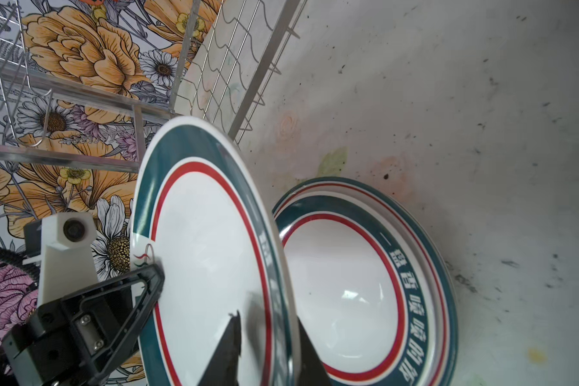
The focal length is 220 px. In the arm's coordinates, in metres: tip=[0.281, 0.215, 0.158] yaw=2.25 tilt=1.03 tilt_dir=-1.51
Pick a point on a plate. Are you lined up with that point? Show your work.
Plate: at (375, 294)
Spot straight below the gripper: (260, 328)
Gap right in the picture ≈ -0.012 m (as if seen from straight overhead; perspective puts the point's pixel right of the landing spot)
Gap up in the picture ≈ -0.015 m (as if seen from straight overhead; perspective puts the point's pixel above the landing spot)
Picture right, in the arm's axes = (cos(yaw), sin(yaw)) = (cos(2.25), sin(2.25)) = (-0.628, 0.778)
Picture up, in the arm's axes = (-sin(yaw), cos(yaw)) = (-0.778, -0.628)
Move = gap right × picture right + gap up × picture up = -0.012 × (-0.628, 0.778) + (-0.015) × (-0.778, -0.628) = (0.019, 0.000) m
New position = tip + move = (0.281, 0.215) + (0.019, 0.000) = (0.300, 0.215) m
Length of the move = √(0.019² + 0.000²) = 0.019 m
Lined up (within 0.02 m)? 0.019 < 0.02, so yes
